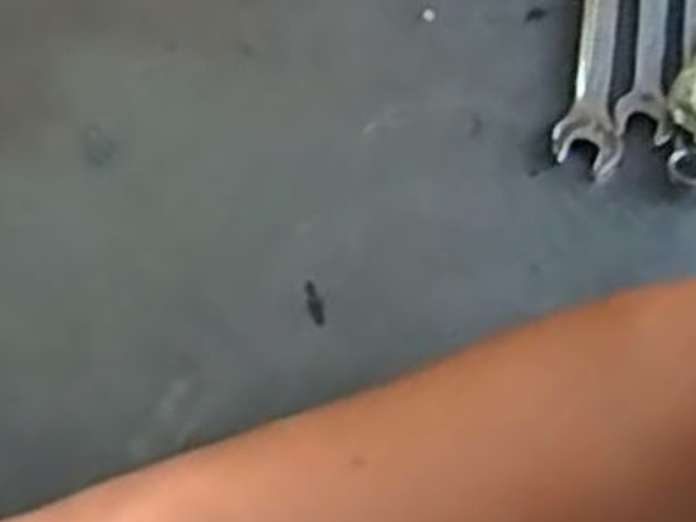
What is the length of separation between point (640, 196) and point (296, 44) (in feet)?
0.520

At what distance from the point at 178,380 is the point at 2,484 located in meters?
0.073

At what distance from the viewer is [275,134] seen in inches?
20.36

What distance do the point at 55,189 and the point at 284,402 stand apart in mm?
133

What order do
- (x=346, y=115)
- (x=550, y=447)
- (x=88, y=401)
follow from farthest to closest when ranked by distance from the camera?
(x=346, y=115), (x=88, y=401), (x=550, y=447)

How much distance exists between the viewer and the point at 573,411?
1.269 feet

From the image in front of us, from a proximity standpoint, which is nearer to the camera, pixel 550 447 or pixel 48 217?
pixel 550 447

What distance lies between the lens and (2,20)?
547 millimetres

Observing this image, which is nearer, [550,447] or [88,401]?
[550,447]

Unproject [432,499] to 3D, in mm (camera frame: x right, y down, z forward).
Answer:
(26, 74, 389)

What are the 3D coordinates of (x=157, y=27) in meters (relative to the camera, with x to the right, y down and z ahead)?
(-0.083, -0.102, 0.545)

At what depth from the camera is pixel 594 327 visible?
0.399m

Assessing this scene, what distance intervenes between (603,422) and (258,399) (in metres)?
0.136

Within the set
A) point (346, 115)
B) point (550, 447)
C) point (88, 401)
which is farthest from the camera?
point (346, 115)

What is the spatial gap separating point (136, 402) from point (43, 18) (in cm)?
18.8

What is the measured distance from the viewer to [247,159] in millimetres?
511

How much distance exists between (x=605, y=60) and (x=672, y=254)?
0.301ft

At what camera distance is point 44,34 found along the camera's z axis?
1.788 feet

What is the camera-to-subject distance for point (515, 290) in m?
0.483

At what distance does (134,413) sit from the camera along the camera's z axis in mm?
463

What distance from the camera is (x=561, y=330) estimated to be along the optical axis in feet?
1.311

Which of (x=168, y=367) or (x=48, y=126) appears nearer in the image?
(x=168, y=367)

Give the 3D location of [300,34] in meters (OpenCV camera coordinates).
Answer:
(-0.021, -0.098, 0.543)
